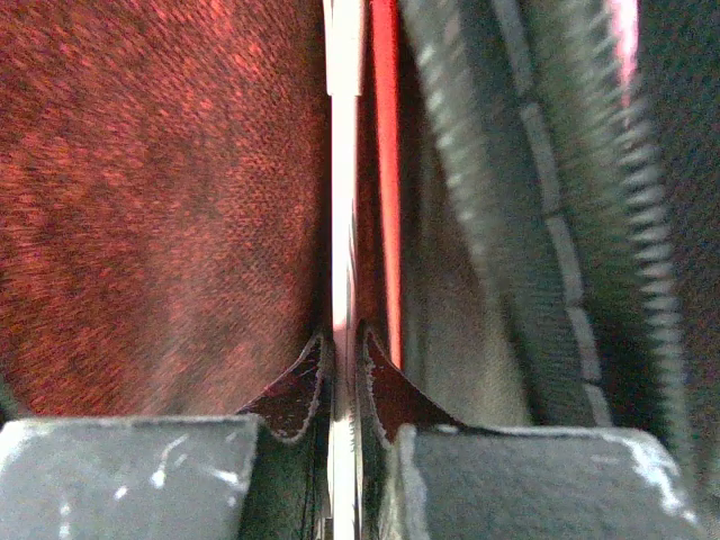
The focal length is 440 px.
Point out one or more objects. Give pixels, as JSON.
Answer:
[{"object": "thin white racket rod", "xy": [343, 169]}]

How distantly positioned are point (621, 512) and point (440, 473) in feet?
0.041

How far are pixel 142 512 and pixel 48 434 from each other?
1.0cm

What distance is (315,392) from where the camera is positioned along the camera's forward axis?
0.091 meters

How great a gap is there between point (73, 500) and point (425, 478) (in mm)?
25

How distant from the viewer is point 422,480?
0.031 meters

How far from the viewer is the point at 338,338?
0.428 feet

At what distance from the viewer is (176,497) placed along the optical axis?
0.030 meters

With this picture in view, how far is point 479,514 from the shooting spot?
0.099 ft

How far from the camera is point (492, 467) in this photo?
0.032 meters

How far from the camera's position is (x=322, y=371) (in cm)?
10.5

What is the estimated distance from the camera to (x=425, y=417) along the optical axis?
77 mm

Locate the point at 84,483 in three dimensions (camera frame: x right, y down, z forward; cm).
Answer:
(-1.9, 1.5, 3.1)

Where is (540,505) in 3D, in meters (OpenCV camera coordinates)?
(0.013, 0.016, 0.030)
